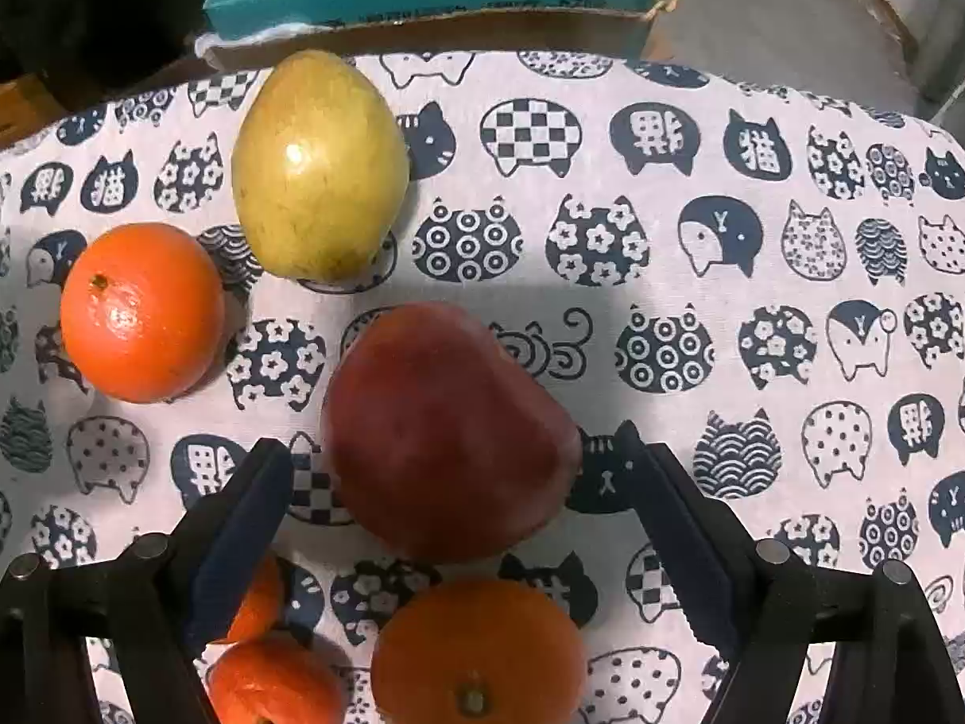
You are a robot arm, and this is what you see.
### i wonder if the apple is wider than 2 inches
Yes

### distance from camera to the apple? A rough figure will do. Reply in plain English.
Maybe 4 inches.

### How far away from the viewer does the pear sit? A rough figure will do. Reply in plain English.
About 5 inches from the camera.

### Where along the depth axis is the large orange, counting from the camera? A rough figure will do. Reply in plain English.
That's 4 inches.

### Taking depth into account, what's the distance between the table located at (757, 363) and the large orange located at (477, 666)? A rough figure will do. Reply in plain English.
Just about 6 inches.

